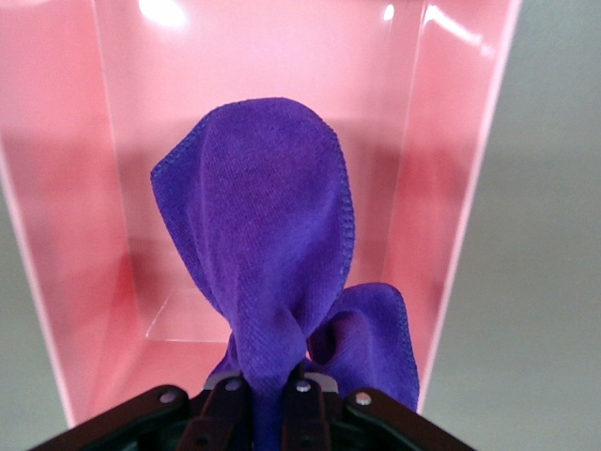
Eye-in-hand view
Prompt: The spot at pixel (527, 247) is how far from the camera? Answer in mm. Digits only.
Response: 321

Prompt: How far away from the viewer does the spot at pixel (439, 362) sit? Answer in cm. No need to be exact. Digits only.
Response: 37

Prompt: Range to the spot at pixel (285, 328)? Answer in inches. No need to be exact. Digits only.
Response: 6

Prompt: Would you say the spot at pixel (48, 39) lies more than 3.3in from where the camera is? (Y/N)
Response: Y

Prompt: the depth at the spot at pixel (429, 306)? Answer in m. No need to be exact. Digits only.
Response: 0.24

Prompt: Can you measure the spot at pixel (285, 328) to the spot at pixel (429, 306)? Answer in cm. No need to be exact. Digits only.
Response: 14

